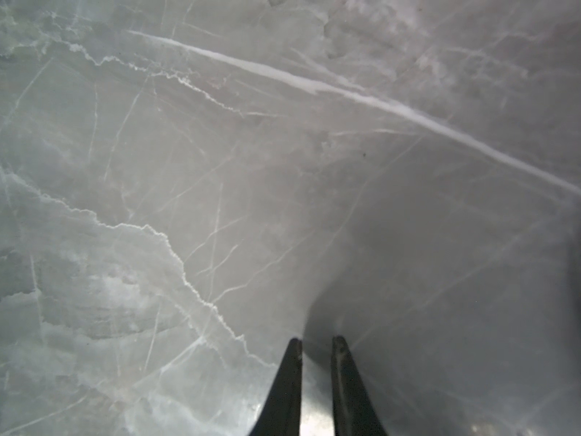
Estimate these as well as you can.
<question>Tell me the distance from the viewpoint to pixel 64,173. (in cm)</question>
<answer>~15.8 centimeters</answer>
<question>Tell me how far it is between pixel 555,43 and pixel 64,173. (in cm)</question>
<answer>~24.5 centimeters</answer>
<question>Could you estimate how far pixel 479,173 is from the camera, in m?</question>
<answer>~0.083 meters</answer>
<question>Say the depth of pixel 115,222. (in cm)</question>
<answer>~14.1 centimeters</answer>
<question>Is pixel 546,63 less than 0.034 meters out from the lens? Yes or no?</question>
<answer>no</answer>
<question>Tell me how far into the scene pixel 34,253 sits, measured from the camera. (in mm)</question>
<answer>~162 millimeters</answer>
